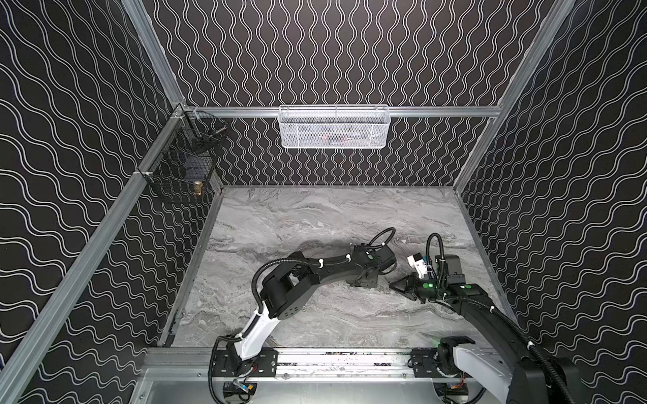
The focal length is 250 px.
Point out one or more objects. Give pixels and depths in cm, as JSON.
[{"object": "aluminium base rail", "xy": [208, 366], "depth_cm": 71.8}]
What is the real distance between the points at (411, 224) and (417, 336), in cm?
45.0
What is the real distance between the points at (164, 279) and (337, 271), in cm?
65.2
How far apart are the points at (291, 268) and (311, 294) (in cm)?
6.9
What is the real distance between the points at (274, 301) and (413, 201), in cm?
85.9
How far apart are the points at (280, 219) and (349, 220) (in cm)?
29.9
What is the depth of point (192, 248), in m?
1.038
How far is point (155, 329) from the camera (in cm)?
82.0
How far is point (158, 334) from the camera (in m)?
0.840
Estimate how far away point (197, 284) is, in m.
0.923
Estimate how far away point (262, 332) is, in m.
0.587
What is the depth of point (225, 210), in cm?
113.7
